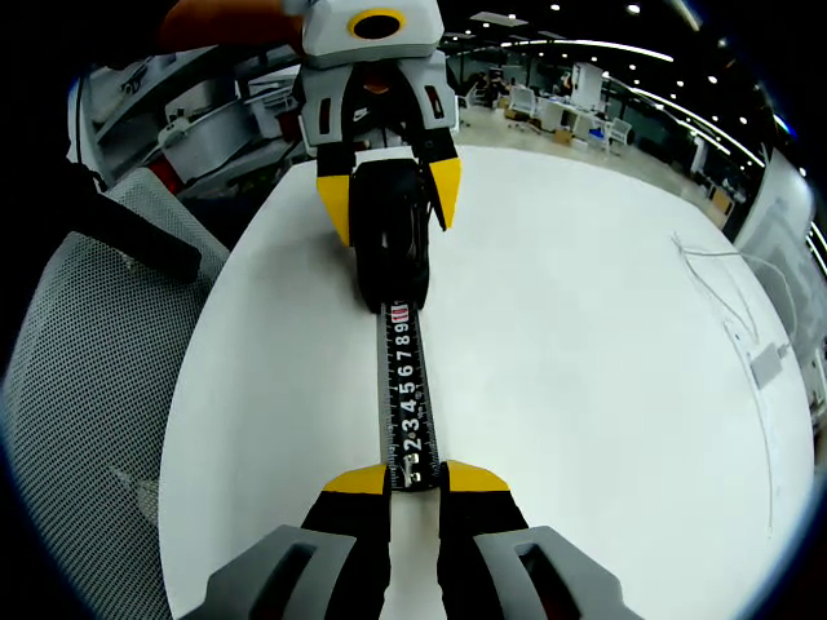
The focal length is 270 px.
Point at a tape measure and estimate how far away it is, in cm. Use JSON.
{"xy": [403, 380], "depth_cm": 14.1}
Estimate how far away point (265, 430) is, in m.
0.132
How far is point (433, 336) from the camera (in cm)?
16.5
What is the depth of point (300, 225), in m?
0.252
